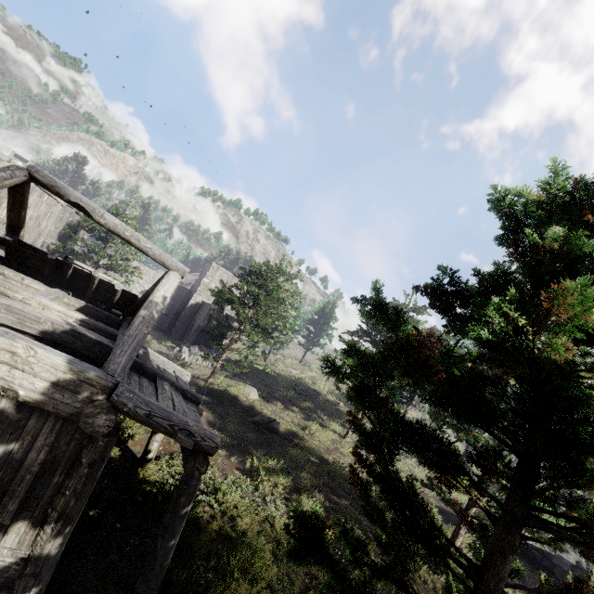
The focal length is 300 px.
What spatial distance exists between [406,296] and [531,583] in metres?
16.5

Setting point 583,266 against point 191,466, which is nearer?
point 583,266

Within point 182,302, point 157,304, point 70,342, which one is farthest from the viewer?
point 182,302

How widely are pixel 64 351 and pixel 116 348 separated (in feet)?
5.96

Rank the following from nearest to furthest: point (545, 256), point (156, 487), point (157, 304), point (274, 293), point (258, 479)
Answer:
point (545, 256), point (157, 304), point (156, 487), point (258, 479), point (274, 293)

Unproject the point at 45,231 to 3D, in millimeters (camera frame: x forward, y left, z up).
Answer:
(18391, 15603, 4052)

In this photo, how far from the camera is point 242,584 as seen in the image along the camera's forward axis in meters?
6.95

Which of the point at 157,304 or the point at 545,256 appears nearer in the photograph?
the point at 545,256

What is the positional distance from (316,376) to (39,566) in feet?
114

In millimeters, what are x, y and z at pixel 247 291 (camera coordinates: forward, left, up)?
(17562, 2936, 302)

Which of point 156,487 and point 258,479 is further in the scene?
point 258,479

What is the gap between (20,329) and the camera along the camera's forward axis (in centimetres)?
651

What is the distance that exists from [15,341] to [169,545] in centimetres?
481

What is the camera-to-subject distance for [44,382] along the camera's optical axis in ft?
16.2

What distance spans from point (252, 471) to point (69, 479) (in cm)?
846

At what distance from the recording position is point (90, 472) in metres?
5.20

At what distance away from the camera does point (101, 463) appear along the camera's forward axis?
535 cm

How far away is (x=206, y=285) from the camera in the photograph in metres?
34.8

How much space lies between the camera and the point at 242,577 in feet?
24.3

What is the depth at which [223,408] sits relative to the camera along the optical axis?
1691 centimetres

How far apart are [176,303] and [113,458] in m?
27.6

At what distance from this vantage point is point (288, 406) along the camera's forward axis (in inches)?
904

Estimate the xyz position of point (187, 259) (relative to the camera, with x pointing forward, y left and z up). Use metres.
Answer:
(76.94, 28.25, 9.74)
